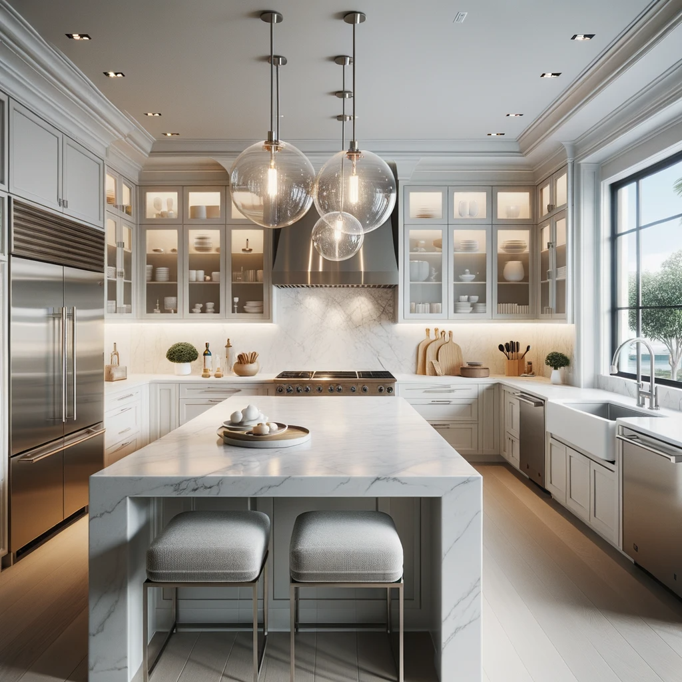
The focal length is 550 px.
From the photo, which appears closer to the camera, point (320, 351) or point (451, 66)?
point (451, 66)

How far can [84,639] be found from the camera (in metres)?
2.29

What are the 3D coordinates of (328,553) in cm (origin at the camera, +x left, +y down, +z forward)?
(4, 72, 186)

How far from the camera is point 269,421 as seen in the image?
2.79 metres

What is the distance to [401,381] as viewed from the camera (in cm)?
514

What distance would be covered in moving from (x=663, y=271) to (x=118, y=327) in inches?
185

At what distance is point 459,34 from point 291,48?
3.17 ft

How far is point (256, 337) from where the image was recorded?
19.0ft

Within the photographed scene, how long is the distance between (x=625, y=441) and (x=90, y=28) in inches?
144

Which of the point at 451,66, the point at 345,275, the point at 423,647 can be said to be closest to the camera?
the point at 423,647

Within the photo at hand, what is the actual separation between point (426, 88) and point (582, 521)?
3.16 metres

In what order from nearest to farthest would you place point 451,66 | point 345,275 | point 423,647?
point 423,647 → point 451,66 → point 345,275

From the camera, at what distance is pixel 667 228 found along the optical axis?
376 cm

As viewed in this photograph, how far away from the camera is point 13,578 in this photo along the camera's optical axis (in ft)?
9.56

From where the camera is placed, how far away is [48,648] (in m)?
2.23

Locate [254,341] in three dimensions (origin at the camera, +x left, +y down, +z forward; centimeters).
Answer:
(91, 1, 579)

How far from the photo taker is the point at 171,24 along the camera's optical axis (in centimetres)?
296

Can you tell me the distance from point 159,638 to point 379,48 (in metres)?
3.24

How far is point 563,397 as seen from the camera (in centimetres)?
402

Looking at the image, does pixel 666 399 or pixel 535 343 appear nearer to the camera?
pixel 666 399

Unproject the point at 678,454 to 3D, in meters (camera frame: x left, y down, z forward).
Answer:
(-1.54, 0.52, 2.51)

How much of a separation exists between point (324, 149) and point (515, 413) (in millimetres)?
2907

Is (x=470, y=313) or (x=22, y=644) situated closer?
(x=22, y=644)
